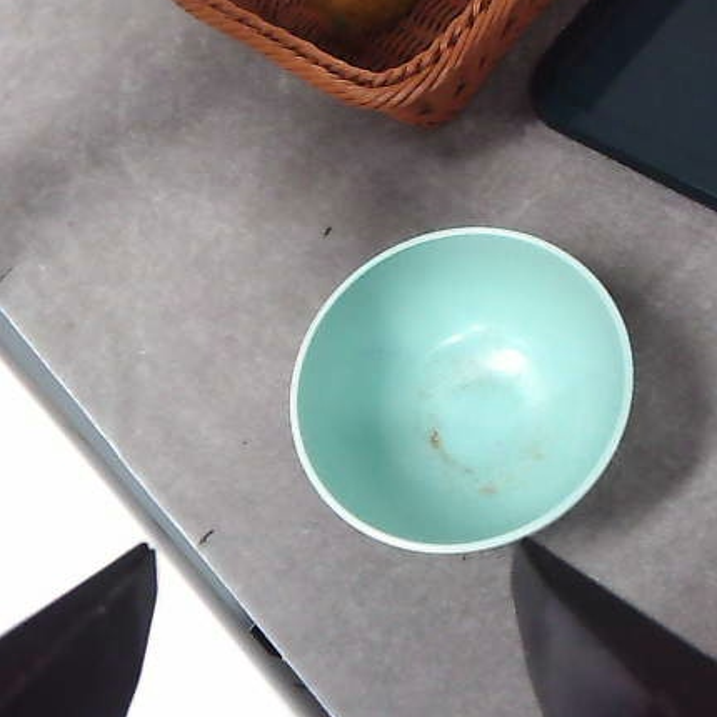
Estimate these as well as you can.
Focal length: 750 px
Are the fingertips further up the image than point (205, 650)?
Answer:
Yes.
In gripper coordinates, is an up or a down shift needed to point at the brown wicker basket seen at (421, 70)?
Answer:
Move the gripper up.
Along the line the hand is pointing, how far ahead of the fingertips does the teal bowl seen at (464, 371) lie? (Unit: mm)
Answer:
Still 192 mm.
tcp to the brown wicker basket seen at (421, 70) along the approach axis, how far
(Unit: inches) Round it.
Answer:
Approximately 9 in.
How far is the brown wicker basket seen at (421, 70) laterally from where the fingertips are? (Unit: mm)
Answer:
Should be 35 mm right.
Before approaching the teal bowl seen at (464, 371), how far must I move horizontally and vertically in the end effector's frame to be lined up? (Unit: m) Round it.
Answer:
The gripper should go 0.06 m right and 0.04 m down.
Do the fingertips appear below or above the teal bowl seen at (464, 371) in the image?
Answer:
The fingertips appear below the teal bowl seen at (464, 371) in the image.
